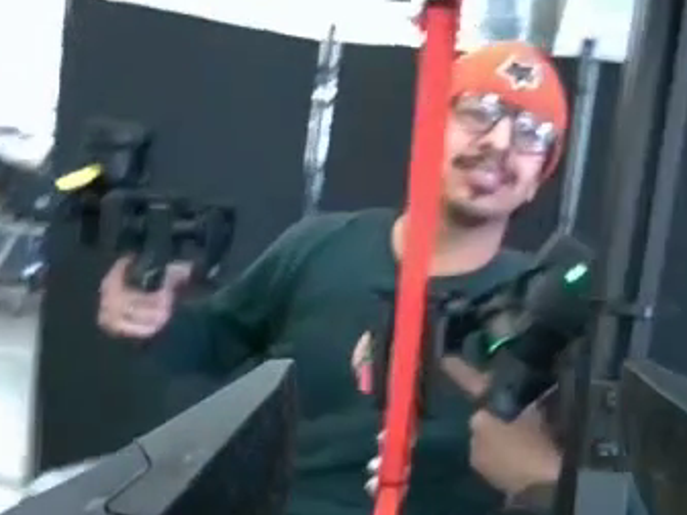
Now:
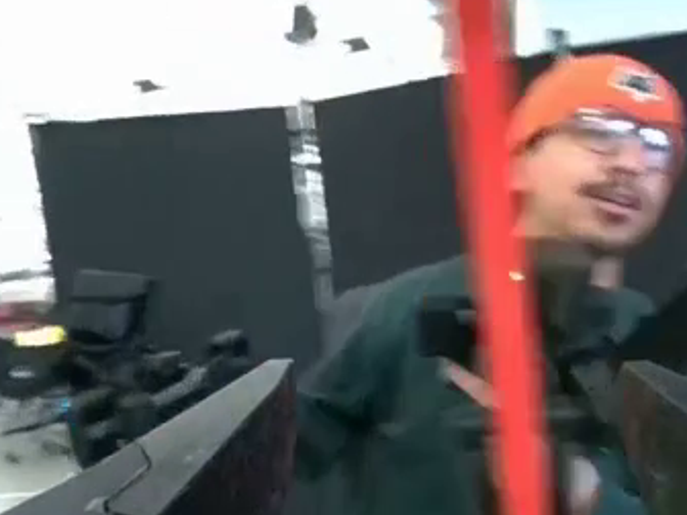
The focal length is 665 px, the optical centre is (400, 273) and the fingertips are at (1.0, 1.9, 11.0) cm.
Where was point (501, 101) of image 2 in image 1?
[444, 84]
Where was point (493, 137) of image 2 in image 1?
[435, 115]
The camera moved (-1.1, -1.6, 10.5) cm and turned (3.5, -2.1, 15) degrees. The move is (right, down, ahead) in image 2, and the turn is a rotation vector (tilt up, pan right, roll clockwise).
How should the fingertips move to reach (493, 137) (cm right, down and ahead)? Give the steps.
Match in image 1: (435, 115)
Lens distortion: small
Without the rotation = (435, 115) rotated by (-3.5, 2.1, -15) degrees = (422, 150)
Shift in x = 422 - 493 = -71 px
Pixels from centre = 422 - 400 = 22 px
Depth = (focal length * move right - pixels from centre * move ahead) / shift = (665 * (-1.1) - 22 * 10.5) / (-71) = (-731.5 - 231) / (-71) = -962.5 / (-71) = 13.6 cm
Right of the camera = (x - centre x) * depth / focal length = (493 - 400) * 13.6 / 665 = 1.9 cm
Down from the camera = (y - centre y) * depth / focal length = (137 - 273) * 13.6 / 665 = -2.8 cm
Offset = (right, down, depth) - fingertips = (1.9, -2.8, 13.6) - (1.0, 1.9, 11.0) = (0.9, -4.7, 2.6) cm
Would the fingertips close on that exact spot? no
